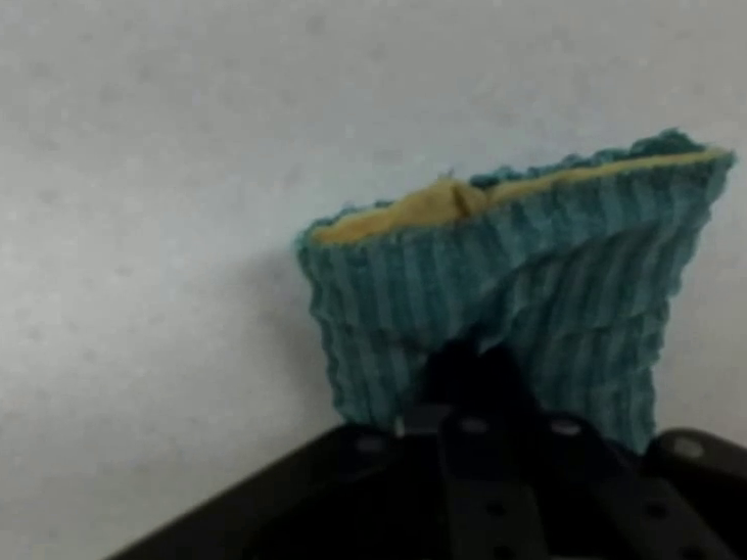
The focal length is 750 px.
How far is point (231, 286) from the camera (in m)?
0.165
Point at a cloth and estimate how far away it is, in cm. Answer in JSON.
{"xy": [527, 260], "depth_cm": 14.3}
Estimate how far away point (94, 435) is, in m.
0.179
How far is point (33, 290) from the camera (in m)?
0.161
